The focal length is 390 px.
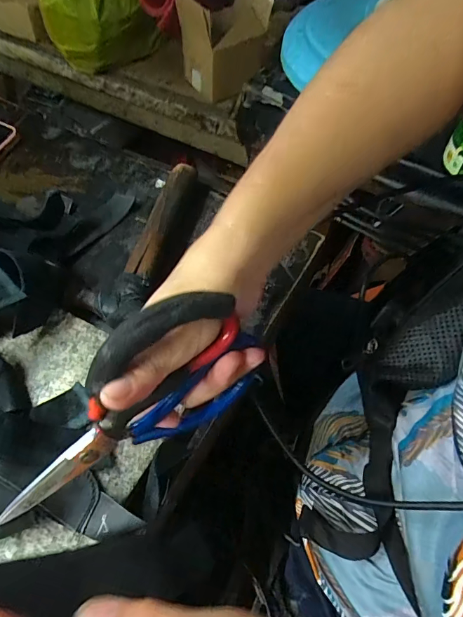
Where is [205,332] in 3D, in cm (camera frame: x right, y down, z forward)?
(-1.5, 1.5, 21.4)

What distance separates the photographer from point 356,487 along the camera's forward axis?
1.084 feet

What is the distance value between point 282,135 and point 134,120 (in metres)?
0.967

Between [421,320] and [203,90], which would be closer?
[421,320]

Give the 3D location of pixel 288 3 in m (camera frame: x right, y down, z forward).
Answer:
(0.201, -1.138, 1.715)

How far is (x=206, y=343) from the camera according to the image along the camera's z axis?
214mm

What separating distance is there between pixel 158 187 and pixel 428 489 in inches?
14.66

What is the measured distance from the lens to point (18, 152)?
0.460 metres

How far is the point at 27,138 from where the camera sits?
18.69 inches

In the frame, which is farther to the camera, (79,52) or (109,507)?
(79,52)

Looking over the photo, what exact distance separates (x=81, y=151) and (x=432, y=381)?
43.2 cm

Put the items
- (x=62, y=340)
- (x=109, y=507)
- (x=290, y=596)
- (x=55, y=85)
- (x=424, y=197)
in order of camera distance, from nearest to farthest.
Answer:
(x=109, y=507) → (x=62, y=340) → (x=290, y=596) → (x=424, y=197) → (x=55, y=85)

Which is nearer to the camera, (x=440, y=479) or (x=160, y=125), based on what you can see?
(x=440, y=479)

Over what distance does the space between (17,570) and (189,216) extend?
342 millimetres

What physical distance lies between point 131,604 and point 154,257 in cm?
27.2

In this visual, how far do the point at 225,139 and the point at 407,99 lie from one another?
2.586 ft

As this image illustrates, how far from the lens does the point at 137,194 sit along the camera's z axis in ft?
1.409

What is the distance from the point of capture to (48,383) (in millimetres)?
295

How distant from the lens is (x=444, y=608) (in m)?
0.200

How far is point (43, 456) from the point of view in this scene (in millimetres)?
257

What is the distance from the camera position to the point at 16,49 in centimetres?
113.2

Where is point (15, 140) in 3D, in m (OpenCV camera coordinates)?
(-0.251, -0.190, 0.463)

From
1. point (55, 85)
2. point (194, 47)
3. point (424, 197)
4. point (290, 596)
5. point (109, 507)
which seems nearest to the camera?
point (109, 507)
